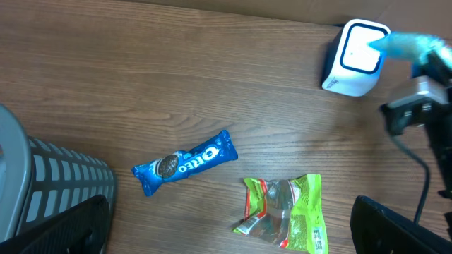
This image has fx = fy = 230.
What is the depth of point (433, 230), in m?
0.434
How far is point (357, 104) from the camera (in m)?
0.480
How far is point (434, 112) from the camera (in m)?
0.284
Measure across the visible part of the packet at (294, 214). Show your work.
Real size ≈ 14.4 cm
Edges: (245, 214), (322, 214)
Apparent size = 322 - 245 = 77 px
